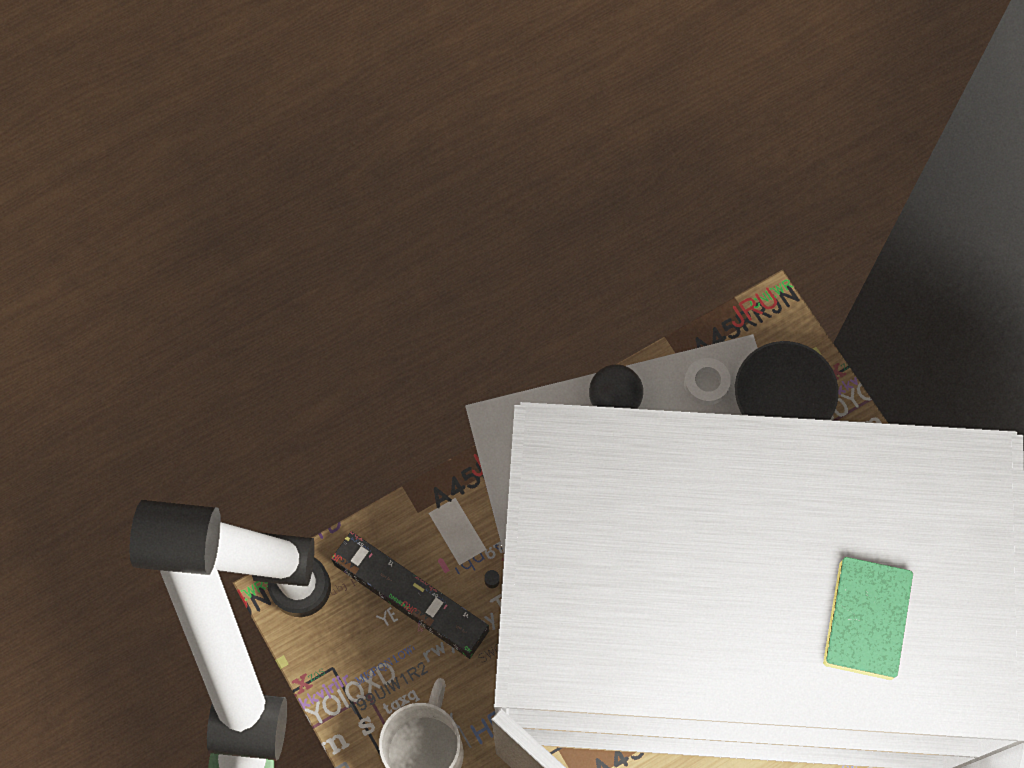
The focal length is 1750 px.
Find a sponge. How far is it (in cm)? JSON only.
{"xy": [868, 618], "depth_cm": 171.7}
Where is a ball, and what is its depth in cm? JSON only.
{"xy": [616, 388], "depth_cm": 209.8}
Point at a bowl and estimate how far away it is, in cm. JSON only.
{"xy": [786, 383], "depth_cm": 216.4}
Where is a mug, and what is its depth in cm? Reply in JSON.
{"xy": [422, 735], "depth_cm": 203.7}
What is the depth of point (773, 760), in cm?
202.1
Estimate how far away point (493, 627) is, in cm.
207.9
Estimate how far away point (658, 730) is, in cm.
186.9
